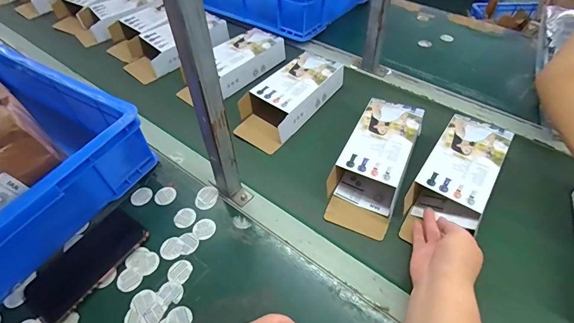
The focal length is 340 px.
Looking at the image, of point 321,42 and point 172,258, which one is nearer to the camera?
point 172,258

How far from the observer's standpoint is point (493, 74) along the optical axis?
0.803 meters

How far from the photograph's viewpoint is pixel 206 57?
0.372 metres

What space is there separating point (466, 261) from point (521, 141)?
0.318 metres

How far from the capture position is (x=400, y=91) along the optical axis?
71.3cm

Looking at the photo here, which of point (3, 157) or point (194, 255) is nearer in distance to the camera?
point (3, 157)

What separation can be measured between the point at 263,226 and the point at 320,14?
22.78 inches

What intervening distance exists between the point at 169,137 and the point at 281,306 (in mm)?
359

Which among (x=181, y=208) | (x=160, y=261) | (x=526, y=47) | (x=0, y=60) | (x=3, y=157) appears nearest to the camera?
(x=3, y=157)

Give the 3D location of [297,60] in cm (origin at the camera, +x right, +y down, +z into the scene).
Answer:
(2.3, -21.0, 70.4)

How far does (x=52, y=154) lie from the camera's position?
1.468 feet

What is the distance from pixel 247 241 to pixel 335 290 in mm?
142

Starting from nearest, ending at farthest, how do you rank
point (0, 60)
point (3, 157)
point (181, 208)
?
1. point (3, 157)
2. point (181, 208)
3. point (0, 60)

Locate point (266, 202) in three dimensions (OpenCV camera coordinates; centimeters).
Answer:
(-3.2, 6.4, 53.7)

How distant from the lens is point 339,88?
0.718 metres

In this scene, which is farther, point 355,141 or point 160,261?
point 355,141

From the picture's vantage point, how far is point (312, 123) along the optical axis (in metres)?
0.667

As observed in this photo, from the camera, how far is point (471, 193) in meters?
0.482

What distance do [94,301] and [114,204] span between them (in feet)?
0.494

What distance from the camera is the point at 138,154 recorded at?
0.559m

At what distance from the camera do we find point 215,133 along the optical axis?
0.446 metres

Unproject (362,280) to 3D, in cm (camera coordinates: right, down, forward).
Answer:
(10.1, 15.9, 45.4)

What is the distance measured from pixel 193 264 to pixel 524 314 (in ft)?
1.430
